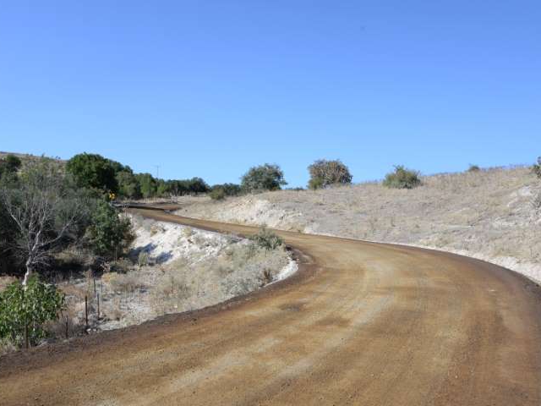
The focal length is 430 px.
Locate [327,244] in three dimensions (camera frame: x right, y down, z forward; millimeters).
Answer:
(2971, 2184, 22602)

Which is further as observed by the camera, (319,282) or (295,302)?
(319,282)

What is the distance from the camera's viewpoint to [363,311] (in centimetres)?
881

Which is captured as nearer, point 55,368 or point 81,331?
point 55,368

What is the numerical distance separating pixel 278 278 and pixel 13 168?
186 feet

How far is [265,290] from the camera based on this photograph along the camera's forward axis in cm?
1097

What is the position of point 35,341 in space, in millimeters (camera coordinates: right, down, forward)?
(-4908, 2882, 8961)

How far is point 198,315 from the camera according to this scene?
8.60 m

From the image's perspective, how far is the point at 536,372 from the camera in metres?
5.88

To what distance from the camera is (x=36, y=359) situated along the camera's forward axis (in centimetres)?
613

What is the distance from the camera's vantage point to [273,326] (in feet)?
25.4

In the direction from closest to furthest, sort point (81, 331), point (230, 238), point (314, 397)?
point (314, 397), point (81, 331), point (230, 238)

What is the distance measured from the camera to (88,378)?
5474 mm

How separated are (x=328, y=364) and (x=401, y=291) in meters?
5.37

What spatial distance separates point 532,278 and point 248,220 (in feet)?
97.7

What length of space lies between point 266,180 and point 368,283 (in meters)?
50.3

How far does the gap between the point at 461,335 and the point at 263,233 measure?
15.4 m

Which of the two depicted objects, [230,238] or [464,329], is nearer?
[464,329]

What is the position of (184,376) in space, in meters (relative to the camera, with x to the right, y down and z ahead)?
(-1.11, 2.24, 5.57)

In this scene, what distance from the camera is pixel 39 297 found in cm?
999

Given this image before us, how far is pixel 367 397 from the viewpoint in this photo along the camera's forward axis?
5081 millimetres

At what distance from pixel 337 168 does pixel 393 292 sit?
68.1 meters

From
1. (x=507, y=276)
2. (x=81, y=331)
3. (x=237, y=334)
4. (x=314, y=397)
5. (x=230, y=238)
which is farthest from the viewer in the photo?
(x=230, y=238)
